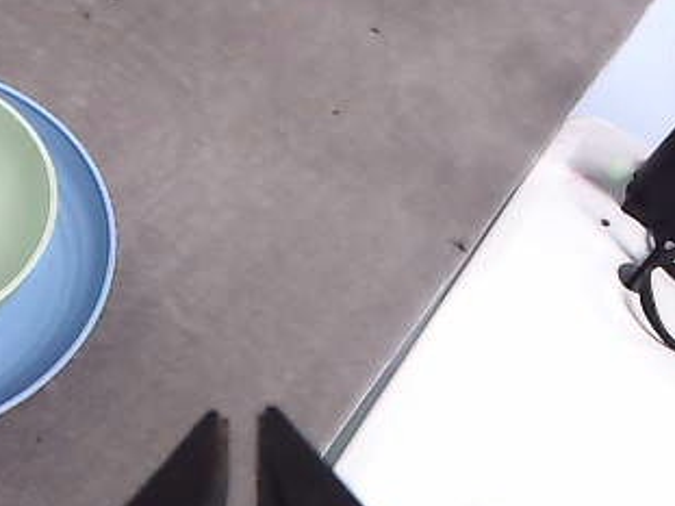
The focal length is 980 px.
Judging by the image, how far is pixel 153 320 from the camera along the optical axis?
466 millimetres

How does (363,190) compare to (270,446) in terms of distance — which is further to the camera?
(363,190)

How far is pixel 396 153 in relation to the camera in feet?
1.879

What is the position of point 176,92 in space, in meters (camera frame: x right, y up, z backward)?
(-0.090, 0.090, -0.544)

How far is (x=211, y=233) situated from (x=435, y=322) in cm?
12.4

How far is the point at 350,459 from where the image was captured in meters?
0.463

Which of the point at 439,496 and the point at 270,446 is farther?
the point at 439,496

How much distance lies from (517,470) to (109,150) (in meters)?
0.258

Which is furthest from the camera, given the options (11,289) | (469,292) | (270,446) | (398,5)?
(398,5)

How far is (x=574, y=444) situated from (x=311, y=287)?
0.489 ft

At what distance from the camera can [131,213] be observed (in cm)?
49.2

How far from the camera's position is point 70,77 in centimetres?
52.6

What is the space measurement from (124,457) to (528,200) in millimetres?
282

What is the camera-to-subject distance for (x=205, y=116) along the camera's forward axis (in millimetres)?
541

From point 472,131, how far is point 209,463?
1.691 ft

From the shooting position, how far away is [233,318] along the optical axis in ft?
1.575

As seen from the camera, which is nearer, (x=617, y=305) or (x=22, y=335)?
(x=22, y=335)

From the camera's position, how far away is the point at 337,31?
0.614 m

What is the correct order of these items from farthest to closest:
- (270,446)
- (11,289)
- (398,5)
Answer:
(398,5), (11,289), (270,446)

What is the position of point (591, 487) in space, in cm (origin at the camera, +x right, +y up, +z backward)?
(12.0, -11.2, -49.4)

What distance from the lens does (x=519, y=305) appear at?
0.540m

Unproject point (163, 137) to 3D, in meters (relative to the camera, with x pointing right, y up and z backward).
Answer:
(-0.093, 0.062, -0.523)

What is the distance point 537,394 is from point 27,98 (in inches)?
11.78
